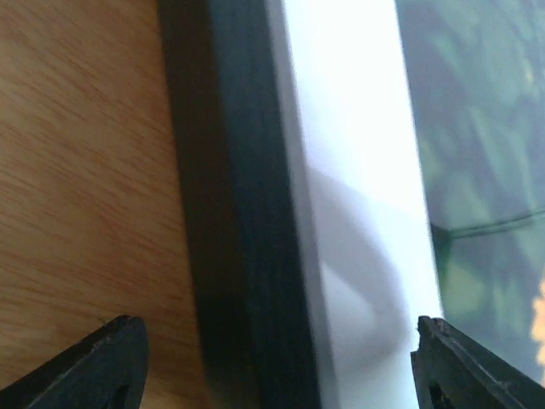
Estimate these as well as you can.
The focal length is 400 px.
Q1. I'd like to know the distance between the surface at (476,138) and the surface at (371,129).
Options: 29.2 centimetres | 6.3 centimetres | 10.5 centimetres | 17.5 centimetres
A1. 6.3 centimetres

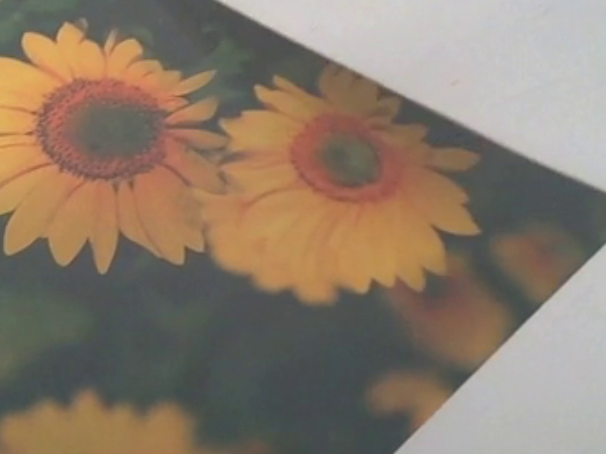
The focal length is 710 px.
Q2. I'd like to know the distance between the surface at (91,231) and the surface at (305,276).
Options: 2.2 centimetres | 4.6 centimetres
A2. 4.6 centimetres

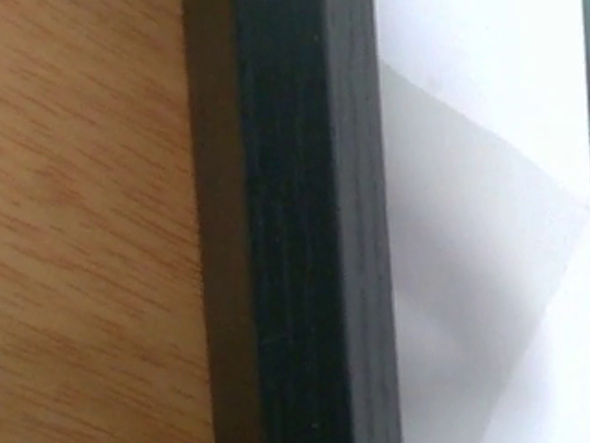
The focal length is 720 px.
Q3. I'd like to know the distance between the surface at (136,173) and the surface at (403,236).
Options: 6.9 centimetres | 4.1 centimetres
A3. 4.1 centimetres

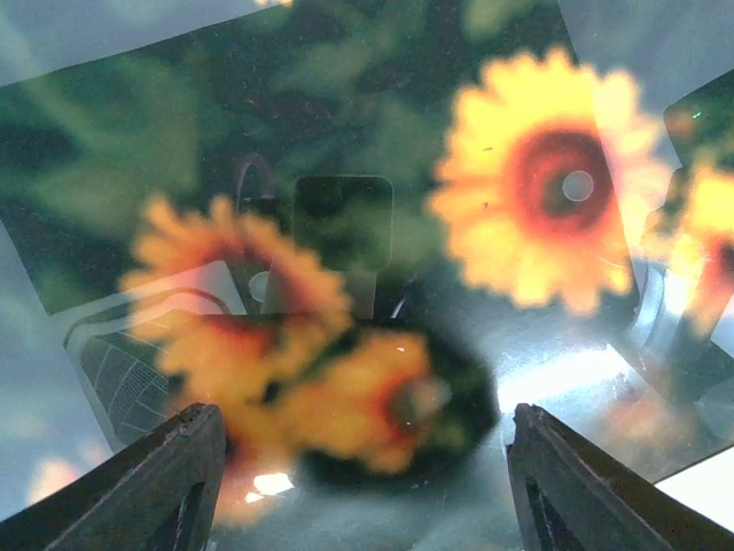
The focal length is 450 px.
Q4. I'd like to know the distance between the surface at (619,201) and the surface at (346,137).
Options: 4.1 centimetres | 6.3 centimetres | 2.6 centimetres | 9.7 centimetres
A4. 6.3 centimetres

